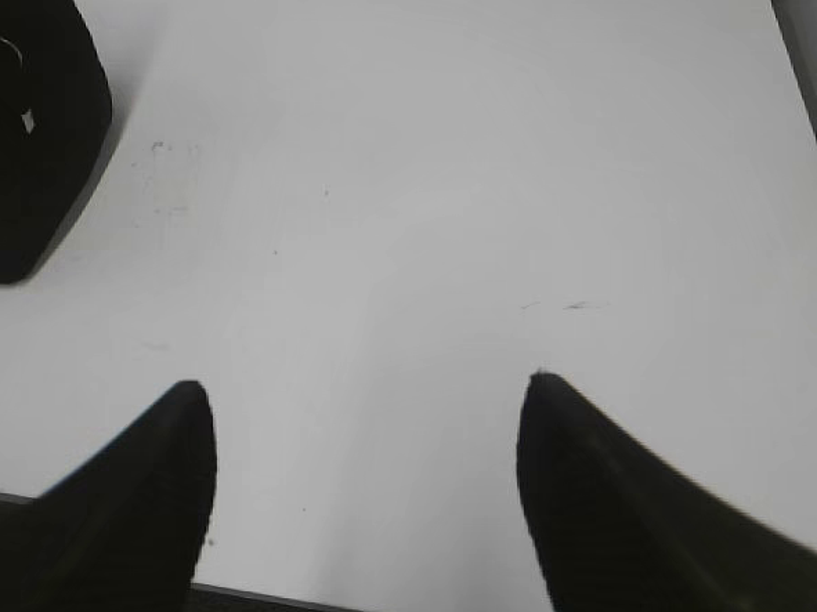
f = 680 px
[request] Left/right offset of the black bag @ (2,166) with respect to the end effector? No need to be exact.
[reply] Left 183 millimetres.
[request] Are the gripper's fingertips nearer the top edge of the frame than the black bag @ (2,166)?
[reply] No.
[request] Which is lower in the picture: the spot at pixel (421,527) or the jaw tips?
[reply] The spot at pixel (421,527).
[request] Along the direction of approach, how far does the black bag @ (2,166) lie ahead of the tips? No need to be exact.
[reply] 248 millimetres.
